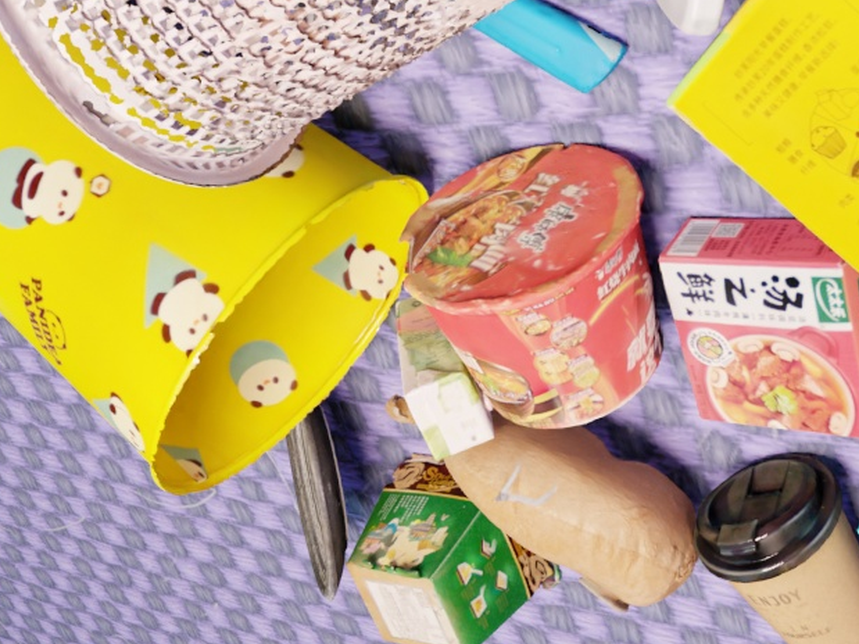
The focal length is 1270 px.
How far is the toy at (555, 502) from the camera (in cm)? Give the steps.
Opposite edges: (458, 453), (674, 593)
Actual size ≈ 16.1 cm
Size in pixels = sqrt((674 - 458)^2 + (593 - 453)^2) = 257 px
Distance from the camera = focal length * actual size / size in pixels = 1270 * 16.1 / 257 = 79.6 cm
